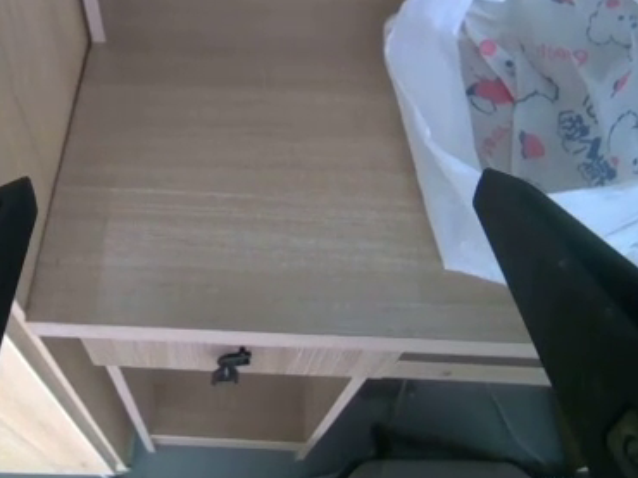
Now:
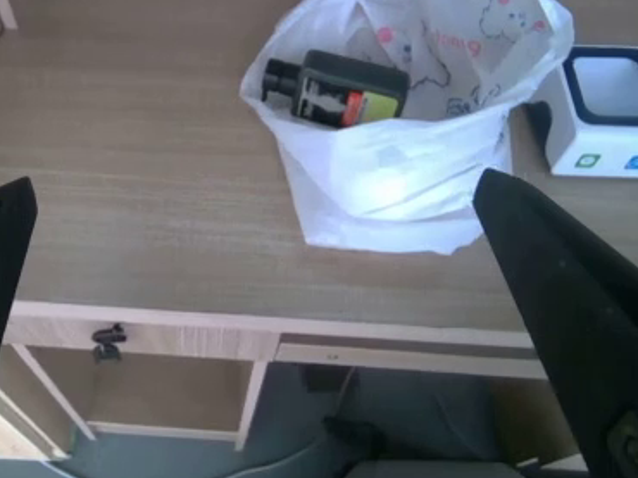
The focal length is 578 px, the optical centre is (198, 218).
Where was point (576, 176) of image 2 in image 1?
out of view
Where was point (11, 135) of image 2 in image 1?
[116, 153]
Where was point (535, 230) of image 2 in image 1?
on the gripper
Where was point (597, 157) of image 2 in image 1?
out of view
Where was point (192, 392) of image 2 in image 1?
[253, 402]
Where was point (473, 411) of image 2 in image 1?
[532, 415]
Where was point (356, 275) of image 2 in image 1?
[490, 294]
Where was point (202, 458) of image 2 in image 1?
[263, 468]
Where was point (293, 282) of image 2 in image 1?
[429, 302]
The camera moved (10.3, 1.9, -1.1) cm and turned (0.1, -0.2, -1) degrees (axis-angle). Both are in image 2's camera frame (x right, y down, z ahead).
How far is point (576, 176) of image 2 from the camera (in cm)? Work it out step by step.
In image 1: out of view, so can't triangulate
Depth by eye ≈ 51.4 cm
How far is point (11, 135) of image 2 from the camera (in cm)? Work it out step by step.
In image 1: (116, 153)
Lens distortion: small
Without the rotation = (116, 153) rotated by (-0.1, 0.2, 1) degrees = (119, 153)
Disparity in x = 119 - 11 = 108 px
Pixels from centre = 119 - 198 = -79 px
Depth = (focal length × move right - pixels from centre × move ahead) / disparity = (578 × 10.3 - (-79) × (-1.1)) / 108 = (5953.4 - 86.9) / 108 = 5866.5 / 108 = 54.3 cm
